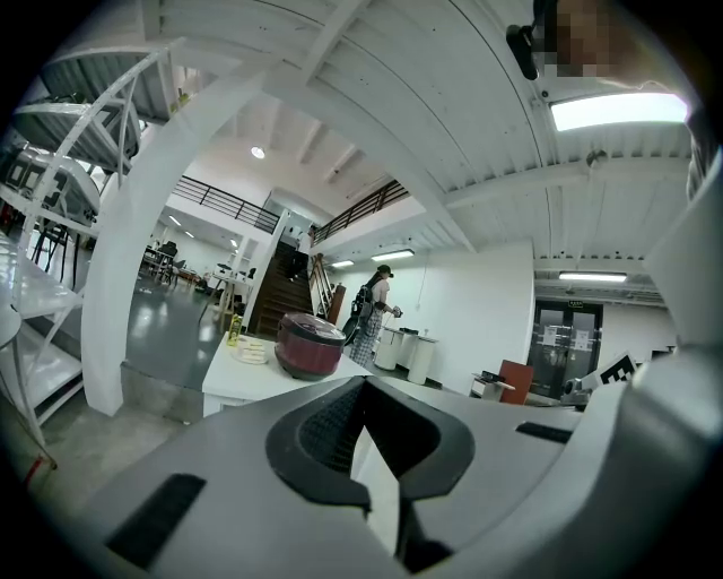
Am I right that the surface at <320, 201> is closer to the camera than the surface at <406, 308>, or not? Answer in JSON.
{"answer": false}
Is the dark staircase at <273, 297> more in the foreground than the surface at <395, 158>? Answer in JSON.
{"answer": false}
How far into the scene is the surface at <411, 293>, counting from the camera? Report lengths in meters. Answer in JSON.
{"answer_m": 3.57}
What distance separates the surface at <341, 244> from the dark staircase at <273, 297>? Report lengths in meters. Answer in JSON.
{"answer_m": 2.02}
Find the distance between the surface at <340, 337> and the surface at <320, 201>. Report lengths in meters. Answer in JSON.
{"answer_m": 7.88}
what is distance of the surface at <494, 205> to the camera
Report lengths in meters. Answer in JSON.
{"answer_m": 1.75}
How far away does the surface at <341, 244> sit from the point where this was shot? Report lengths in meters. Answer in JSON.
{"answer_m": 4.10}
